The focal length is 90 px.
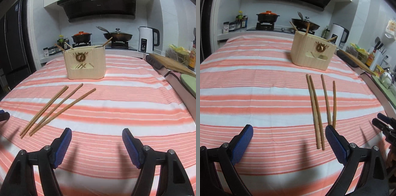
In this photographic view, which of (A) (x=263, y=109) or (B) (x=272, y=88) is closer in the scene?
(A) (x=263, y=109)

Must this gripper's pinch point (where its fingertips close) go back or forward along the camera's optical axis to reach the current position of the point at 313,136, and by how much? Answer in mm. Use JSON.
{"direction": "forward", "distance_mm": 32}

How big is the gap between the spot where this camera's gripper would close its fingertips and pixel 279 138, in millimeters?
36

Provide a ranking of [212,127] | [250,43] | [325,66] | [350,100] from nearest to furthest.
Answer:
[212,127] < [350,100] < [325,66] < [250,43]

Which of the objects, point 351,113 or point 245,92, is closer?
point 245,92

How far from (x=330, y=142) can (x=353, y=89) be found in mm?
334

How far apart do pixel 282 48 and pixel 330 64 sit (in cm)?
27.5

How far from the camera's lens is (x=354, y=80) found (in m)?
0.430

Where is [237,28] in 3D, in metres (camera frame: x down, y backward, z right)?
(-0.723, -0.594, -0.590)

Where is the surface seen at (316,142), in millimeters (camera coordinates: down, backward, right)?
(80, -155, 35)

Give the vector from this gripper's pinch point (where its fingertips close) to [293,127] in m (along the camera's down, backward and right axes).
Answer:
(0.016, -0.036, 0.006)

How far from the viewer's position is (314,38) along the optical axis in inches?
10.80

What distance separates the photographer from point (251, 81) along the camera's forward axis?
0.708 feet

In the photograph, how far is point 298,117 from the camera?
183 mm

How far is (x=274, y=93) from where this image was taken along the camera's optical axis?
211 mm

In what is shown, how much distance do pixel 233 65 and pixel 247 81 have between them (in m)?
0.118

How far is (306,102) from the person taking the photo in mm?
219

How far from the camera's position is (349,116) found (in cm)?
22.8

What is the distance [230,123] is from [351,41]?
48.74 inches

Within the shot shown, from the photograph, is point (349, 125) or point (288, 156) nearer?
point (288, 156)

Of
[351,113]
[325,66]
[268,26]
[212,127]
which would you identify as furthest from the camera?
[268,26]

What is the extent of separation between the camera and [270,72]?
26.7cm

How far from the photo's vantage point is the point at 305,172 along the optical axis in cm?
11.1

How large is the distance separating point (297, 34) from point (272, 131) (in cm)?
34.0

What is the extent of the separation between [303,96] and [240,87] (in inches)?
6.22

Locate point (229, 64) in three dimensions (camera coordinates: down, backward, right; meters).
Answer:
(-0.120, -0.245, -0.236)

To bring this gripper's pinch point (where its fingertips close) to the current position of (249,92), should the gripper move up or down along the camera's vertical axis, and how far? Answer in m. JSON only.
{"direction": "up", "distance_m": 0.050}
